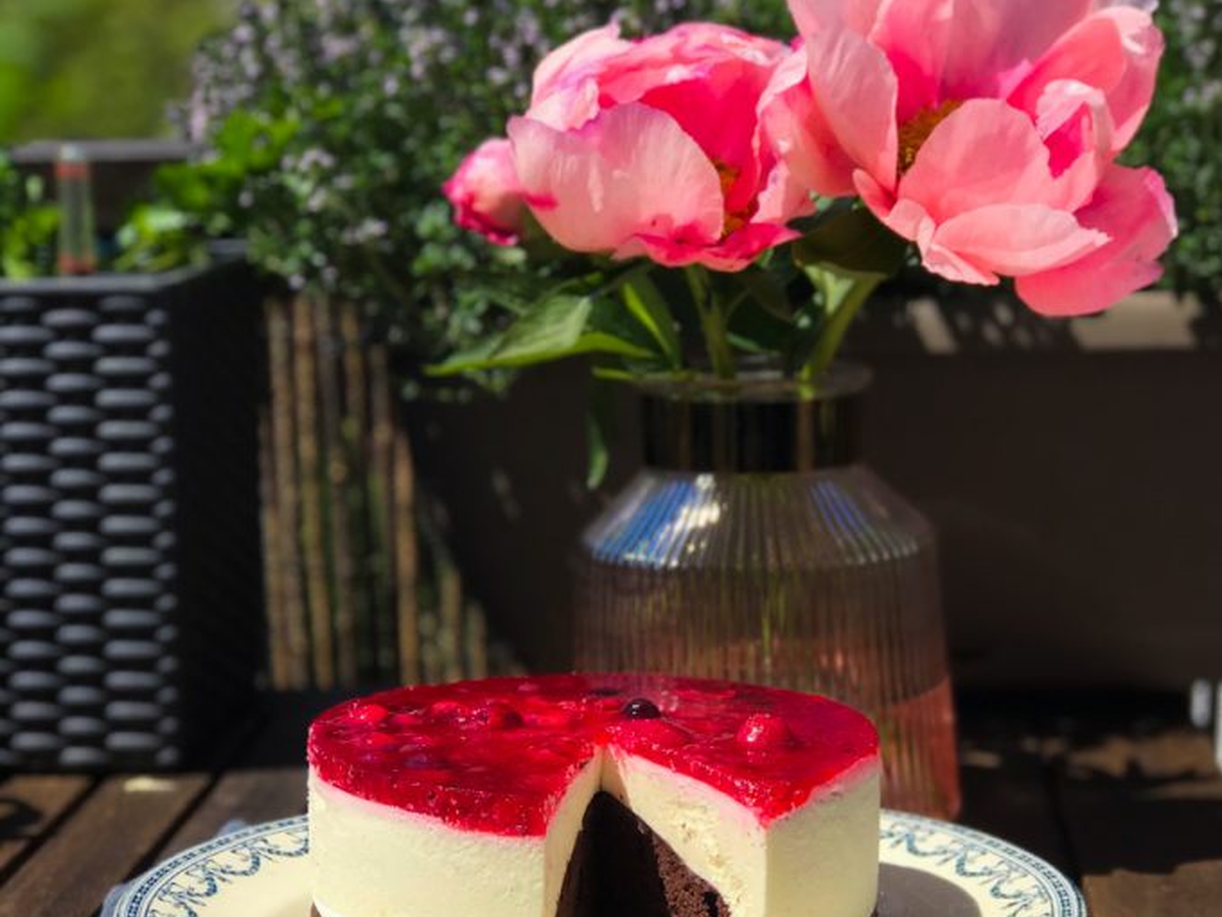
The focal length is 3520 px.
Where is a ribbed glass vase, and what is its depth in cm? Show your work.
Position in the image: (777, 565)
Edges: (640, 410), (956, 772)
Size in the image = √((956 - 640)² + (772 - 410)²) = 481 px
Real size ≈ 15.2 cm
Distance = focal length × real size / size in the image = 3520 × 15.2 / 481 = 111.2 cm
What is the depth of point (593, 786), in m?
0.993
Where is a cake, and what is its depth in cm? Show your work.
Position in the image: (584, 842)
Edges: (313, 858), (876, 820)
Size in the image = √((876 - 313)² + (858 - 820)²) = 564 px
Real size ≈ 15.4 cm
Distance = focal length × real size / size in the image = 3520 × 15.4 / 564 = 96.1 cm
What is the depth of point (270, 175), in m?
1.344
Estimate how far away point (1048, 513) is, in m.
1.366
